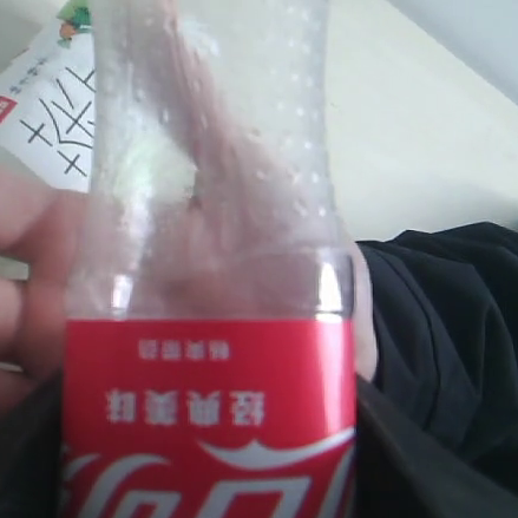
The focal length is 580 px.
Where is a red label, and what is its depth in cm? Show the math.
Location: (208, 431)
Edges: (64, 443), (353, 443)
Span in pixels = 353 − 64 = 289 px
Actual span ≈ 4.4 cm
Distance = focal length × actual span ÷ span in pixels = 580 × 4.4 ÷ 289 = 8.8 cm
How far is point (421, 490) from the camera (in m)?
0.075
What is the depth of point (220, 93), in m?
0.098
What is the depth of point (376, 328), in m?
0.216
